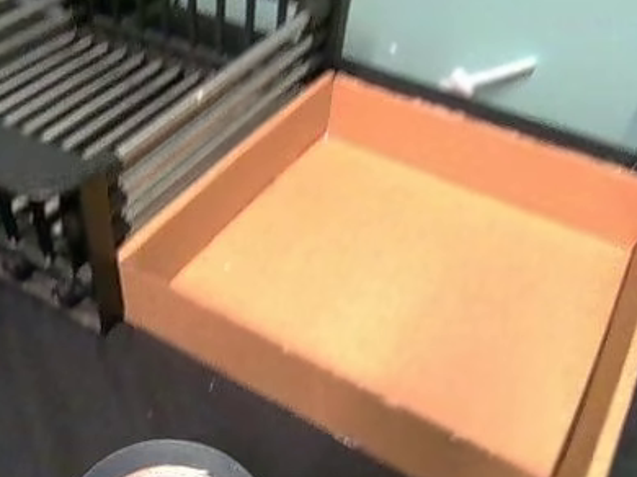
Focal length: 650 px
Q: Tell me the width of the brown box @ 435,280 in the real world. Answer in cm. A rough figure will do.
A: Around 20 centimeters.
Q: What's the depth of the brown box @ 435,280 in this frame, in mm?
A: Around 322 millimeters.
